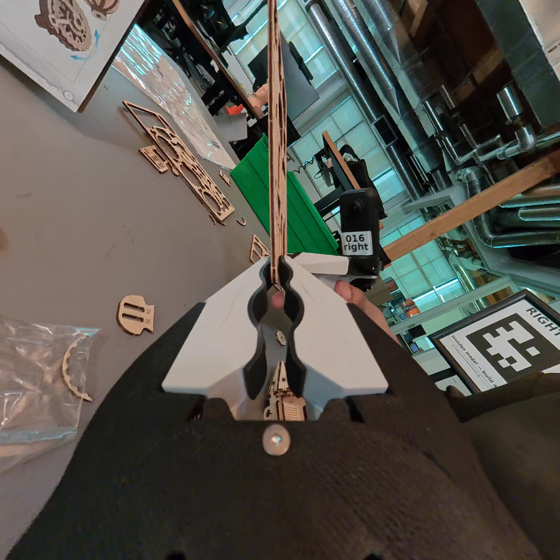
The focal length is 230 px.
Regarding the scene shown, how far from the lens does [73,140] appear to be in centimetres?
18.1

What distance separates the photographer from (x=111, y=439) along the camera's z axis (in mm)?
54

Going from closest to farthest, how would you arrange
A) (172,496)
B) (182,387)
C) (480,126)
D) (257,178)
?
(172,496), (182,387), (257,178), (480,126)

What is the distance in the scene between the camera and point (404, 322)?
3859 mm

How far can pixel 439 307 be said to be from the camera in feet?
12.19

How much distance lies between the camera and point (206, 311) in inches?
3.55

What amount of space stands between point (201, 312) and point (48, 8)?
0.23m

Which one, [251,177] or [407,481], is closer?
[407,481]

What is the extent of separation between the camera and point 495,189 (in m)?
2.35

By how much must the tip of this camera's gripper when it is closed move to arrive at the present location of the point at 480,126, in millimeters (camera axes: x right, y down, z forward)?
(2892, -2201, 3231)

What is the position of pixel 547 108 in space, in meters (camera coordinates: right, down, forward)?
(2.109, -1.355, 1.852)

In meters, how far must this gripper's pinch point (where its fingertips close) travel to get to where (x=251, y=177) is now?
0.39

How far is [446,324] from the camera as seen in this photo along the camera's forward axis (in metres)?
4.05

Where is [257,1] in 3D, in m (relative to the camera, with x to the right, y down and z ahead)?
(-0.447, -5.516, 4.645)

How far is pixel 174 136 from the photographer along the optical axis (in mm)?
343

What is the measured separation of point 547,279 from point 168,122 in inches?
160.47

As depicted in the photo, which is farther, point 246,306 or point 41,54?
point 41,54

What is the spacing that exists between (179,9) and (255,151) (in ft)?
6.34

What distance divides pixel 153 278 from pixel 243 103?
121.96 inches

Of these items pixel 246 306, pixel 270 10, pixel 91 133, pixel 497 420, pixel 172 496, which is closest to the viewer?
pixel 172 496

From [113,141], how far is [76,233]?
13.1 cm

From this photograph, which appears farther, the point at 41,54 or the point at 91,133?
the point at 91,133

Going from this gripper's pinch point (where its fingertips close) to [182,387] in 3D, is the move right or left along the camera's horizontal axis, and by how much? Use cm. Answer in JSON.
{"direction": "left", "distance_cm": 2.7}

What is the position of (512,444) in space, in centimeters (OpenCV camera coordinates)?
(23.7, 16.7, 23.9)

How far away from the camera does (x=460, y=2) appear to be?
2757 mm

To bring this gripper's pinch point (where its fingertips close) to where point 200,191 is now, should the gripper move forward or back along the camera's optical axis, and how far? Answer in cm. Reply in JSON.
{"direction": "forward", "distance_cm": 16.6}

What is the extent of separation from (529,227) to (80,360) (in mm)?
4327
